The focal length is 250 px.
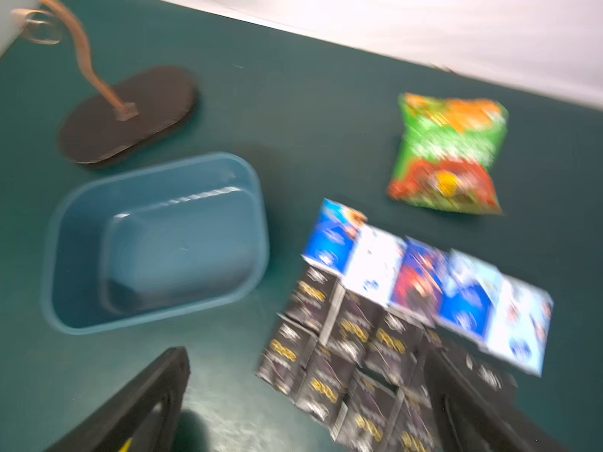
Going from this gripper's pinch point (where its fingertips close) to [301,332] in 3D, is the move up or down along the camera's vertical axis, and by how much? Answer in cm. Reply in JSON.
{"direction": "down", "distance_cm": 6.2}

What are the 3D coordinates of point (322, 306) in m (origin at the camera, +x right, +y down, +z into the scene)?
(0.024, 0.086, 0.295)

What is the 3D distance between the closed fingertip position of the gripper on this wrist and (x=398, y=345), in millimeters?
226

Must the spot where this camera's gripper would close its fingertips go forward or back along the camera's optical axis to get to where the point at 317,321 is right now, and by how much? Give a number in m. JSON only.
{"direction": "forward", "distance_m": 0.195}

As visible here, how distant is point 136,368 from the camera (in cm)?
30.4

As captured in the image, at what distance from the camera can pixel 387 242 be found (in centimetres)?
30.9

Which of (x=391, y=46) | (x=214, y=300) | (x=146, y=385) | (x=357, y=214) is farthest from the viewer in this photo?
(x=391, y=46)

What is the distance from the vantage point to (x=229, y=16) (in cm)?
47.9

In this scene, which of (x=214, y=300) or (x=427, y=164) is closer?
(x=214, y=300)

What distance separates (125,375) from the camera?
302mm

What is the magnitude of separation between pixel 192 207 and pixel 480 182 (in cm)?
37.9

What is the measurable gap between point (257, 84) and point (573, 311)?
1.705 feet

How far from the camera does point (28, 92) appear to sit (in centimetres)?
44.8

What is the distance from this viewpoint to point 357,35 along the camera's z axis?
419 mm

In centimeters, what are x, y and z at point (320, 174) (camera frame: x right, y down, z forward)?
(2.8, -7.0, 36.9)

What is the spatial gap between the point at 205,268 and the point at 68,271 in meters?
0.161

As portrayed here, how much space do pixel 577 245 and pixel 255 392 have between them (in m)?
0.431

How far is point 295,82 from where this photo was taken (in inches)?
16.71

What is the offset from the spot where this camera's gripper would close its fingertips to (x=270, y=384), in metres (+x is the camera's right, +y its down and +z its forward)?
(-0.033, 0.111, 0.181)

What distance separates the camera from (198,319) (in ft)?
1.038

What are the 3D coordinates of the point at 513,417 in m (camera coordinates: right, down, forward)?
(0.054, 0.046, 0.067)

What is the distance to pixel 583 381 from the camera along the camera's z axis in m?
0.282

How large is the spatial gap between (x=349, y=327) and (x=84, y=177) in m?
0.444

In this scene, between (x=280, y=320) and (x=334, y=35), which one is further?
(x=334, y=35)

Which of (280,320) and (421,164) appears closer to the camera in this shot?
(280,320)

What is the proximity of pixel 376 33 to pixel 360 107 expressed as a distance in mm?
115

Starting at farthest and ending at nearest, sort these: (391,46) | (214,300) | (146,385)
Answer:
(391,46) > (214,300) > (146,385)
